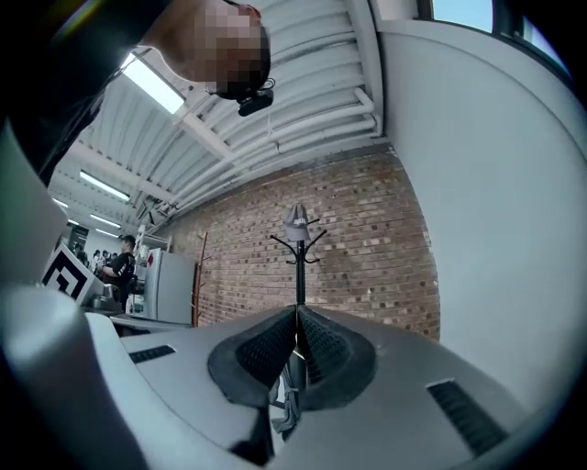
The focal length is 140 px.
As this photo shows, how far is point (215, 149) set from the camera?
1458mm

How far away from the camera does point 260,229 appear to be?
4.881 ft

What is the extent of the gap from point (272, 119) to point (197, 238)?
6.727ft

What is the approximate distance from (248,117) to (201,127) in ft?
1.950

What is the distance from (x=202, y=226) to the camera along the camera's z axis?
2036 mm

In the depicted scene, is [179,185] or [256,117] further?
[179,185]

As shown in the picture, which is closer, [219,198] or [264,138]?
[264,138]

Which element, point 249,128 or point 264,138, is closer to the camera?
point 264,138

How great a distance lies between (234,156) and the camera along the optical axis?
1389mm

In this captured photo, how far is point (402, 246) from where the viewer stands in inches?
35.70

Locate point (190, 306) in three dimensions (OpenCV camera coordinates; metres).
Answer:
(-1.436, 0.946, 1.517)

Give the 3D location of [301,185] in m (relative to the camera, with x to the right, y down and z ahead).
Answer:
(0.073, -0.565, 1.457)

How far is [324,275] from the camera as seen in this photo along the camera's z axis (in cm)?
108.8

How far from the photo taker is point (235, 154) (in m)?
1.381

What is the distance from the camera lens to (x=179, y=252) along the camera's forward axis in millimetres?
2170

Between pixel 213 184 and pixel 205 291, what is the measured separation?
4.955ft

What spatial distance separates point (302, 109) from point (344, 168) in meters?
0.847

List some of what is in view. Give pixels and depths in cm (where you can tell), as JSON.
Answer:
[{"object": "coat stand", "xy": [298, 266], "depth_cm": 87.8}, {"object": "garment", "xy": [288, 389]}]
